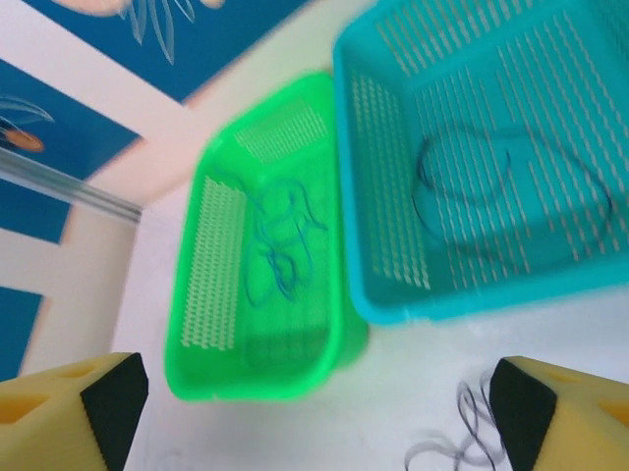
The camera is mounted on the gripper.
In the photo, the teal basket at column 484, row 110 appears, relative to the green basket at column 265, row 321, more to the right.
In image terms, the vertical direction the green basket at column 265, row 321 must move to reach the teal basket at column 484, row 110 is up.
